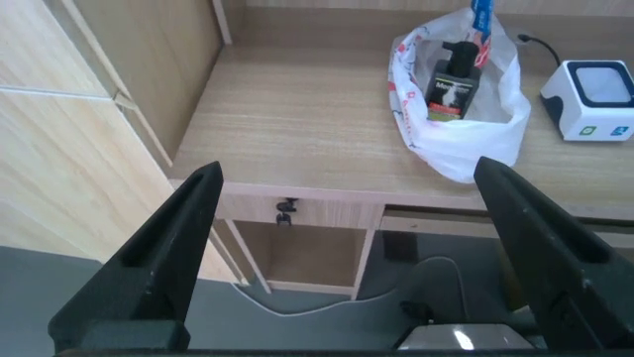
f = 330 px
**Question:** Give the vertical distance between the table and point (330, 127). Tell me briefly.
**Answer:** Its height is 0.0 cm.

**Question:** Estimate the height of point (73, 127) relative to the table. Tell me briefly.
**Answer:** Its height is 4.5 cm.

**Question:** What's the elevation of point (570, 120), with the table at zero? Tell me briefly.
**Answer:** It's 3.3 cm up.

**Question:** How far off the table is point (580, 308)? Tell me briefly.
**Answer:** It's 30.0 cm up.

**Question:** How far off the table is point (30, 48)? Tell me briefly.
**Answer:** Its height is 17.0 cm.

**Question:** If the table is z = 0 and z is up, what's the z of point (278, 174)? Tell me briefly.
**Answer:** It's 0.0 cm up.

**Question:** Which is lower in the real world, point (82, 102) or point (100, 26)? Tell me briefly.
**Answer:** It's point (82, 102).

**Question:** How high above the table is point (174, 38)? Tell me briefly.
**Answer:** It's 9.2 cm up.

